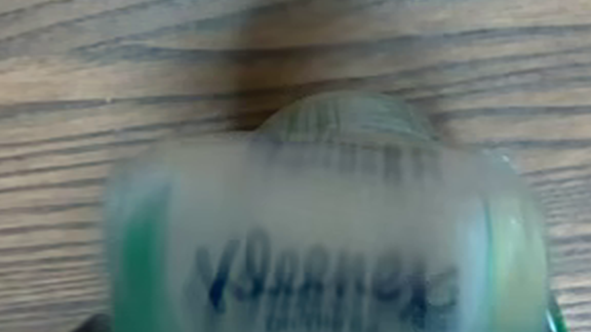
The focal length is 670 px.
Input: How far back from the lens is the spot at pixel x=561, y=35 (cm)?
Output: 17.4 centimetres
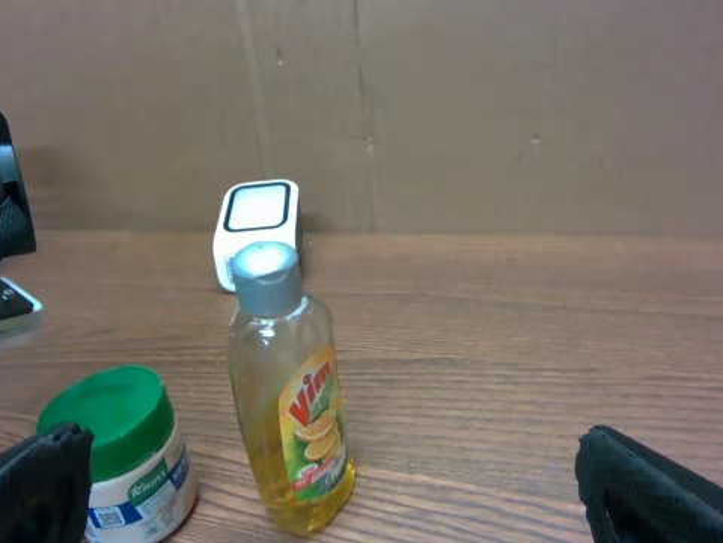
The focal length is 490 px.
Input: How far back from the lens is the spot at pixel x=246, y=73 (cm)?
Output: 59.4 centimetres
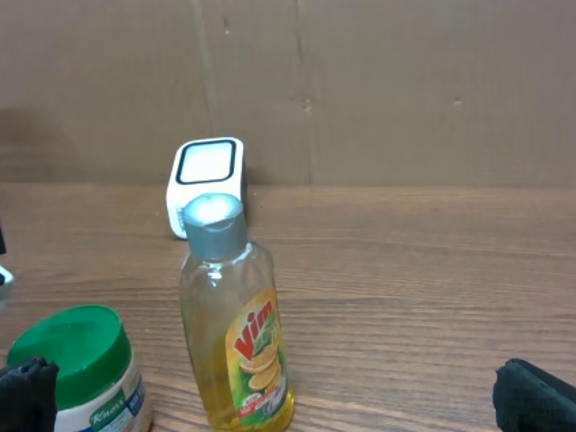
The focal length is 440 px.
Input: How far back from the lens is the spot at pixel x=15, y=34 (cm)?
Output: 67.5 centimetres
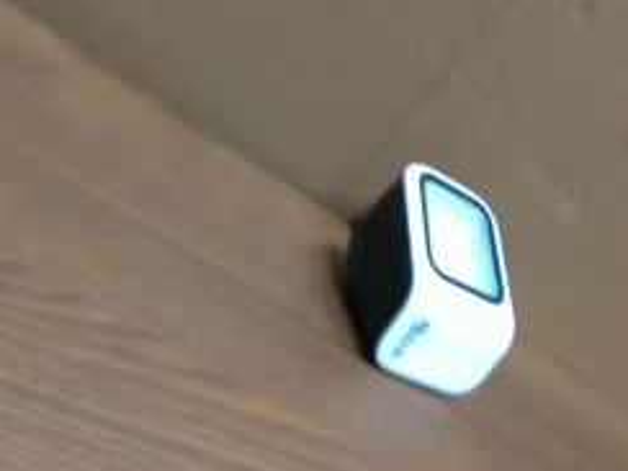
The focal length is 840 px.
Input: How far back from the lens is the spot at pixel x=155, y=335 (cm)?
Output: 39.5 centimetres
